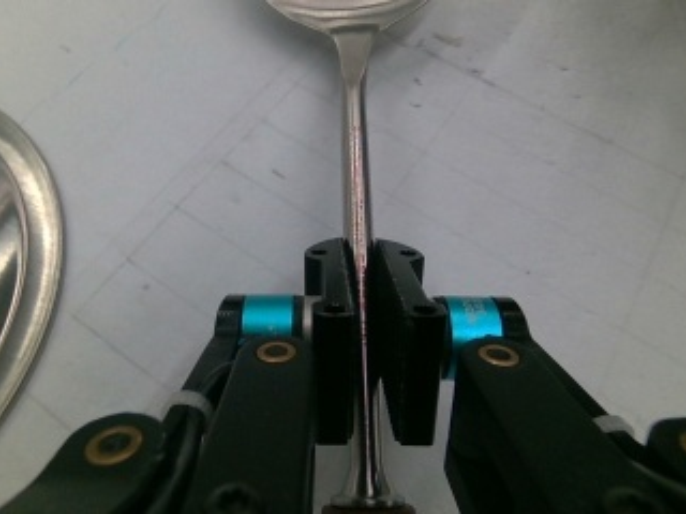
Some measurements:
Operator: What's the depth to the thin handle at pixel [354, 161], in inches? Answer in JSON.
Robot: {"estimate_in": 5.0}
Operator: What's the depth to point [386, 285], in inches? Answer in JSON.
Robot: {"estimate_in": 3.3}
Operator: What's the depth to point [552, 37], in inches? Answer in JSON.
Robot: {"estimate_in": 6.9}
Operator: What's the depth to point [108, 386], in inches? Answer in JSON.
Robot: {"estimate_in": 4.2}
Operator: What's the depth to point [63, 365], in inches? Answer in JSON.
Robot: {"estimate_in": 4.2}
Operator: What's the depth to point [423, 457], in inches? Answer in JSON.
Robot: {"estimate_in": 3.9}
